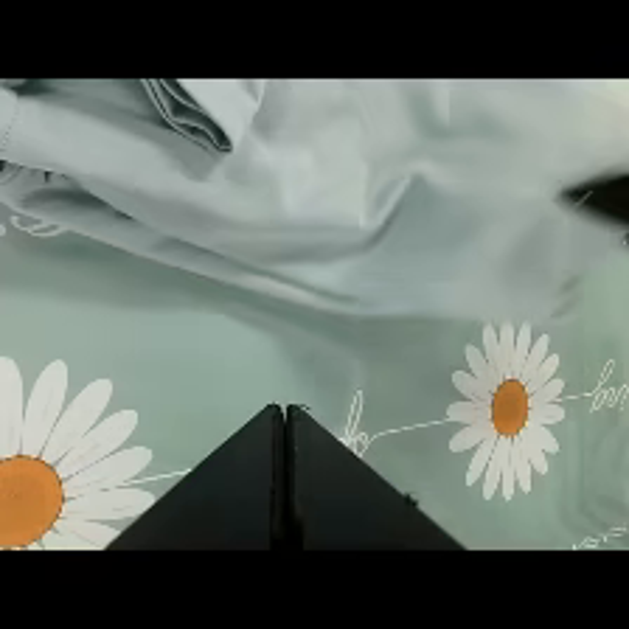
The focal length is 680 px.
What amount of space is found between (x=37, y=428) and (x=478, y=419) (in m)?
0.272

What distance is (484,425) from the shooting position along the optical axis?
17.15 inches

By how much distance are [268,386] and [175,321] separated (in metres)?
0.061

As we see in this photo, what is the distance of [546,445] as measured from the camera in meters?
0.471

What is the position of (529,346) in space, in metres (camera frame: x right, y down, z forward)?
(0.160, 0.014, 0.459)

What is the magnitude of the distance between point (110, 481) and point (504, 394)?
0.872 feet

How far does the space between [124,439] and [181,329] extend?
56 millimetres

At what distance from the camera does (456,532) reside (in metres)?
0.421

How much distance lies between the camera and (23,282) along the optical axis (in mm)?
277

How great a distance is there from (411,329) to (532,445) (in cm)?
14.0

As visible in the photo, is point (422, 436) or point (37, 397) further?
point (422, 436)

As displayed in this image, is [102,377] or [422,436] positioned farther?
[422,436]

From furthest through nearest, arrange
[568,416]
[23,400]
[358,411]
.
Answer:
1. [568,416]
2. [358,411]
3. [23,400]

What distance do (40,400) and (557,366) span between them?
351 mm

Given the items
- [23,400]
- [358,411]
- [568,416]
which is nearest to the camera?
[23,400]

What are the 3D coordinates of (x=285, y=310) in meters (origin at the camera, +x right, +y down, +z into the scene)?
(-0.004, -0.008, 0.349)

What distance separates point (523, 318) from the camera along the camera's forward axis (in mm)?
452

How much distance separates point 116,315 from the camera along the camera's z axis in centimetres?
29.9

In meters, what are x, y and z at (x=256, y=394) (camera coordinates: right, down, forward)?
(-0.018, 0.035, 0.340)

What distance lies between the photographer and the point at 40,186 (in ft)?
0.912

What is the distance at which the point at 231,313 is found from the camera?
0.331 meters

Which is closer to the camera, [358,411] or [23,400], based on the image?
[23,400]

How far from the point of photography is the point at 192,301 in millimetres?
319
